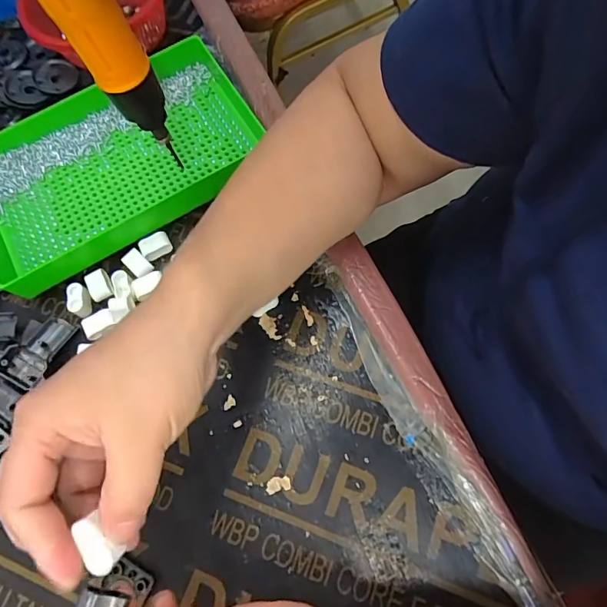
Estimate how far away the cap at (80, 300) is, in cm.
37.3
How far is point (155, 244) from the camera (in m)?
0.377
